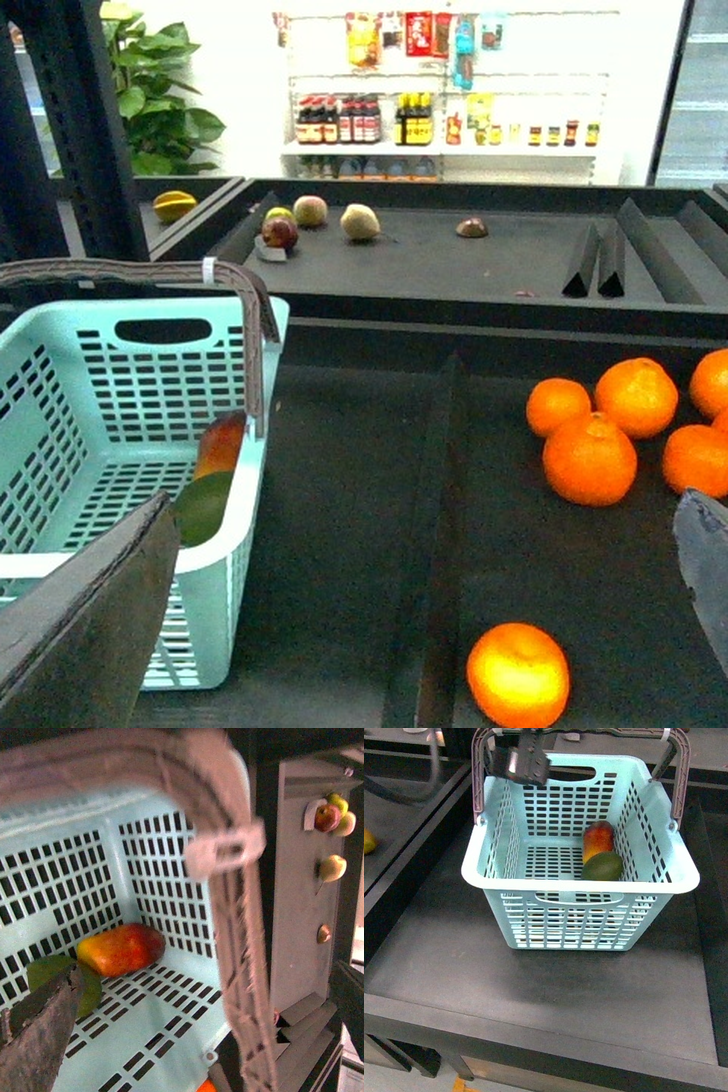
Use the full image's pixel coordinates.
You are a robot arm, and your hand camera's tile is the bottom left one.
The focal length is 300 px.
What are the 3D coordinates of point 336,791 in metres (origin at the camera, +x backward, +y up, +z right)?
(-0.986, 0.383, 0.497)

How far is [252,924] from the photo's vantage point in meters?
0.096

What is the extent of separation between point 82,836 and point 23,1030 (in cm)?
33.5

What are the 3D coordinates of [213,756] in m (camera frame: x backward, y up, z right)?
(-0.082, 0.041, 0.008)

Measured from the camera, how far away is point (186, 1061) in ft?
0.968

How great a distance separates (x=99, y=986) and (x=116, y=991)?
4.2 cm

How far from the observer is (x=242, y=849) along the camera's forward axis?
0.084 m

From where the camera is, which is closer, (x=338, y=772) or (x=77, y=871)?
(x=77, y=871)

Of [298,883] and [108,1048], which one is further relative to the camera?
[298,883]

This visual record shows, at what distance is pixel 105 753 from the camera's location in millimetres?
81

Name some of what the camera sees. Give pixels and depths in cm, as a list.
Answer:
- mango (122, 949): 37.0 cm
- handle (235, 956): 10.1 cm

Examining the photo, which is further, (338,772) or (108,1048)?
(338,772)

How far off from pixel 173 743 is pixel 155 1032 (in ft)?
1.004

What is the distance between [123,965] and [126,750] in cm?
31.9

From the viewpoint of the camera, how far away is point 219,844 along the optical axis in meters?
0.082

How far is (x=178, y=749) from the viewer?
0.258 ft

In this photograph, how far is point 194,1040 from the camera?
0.314 metres

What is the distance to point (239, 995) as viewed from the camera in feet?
0.353
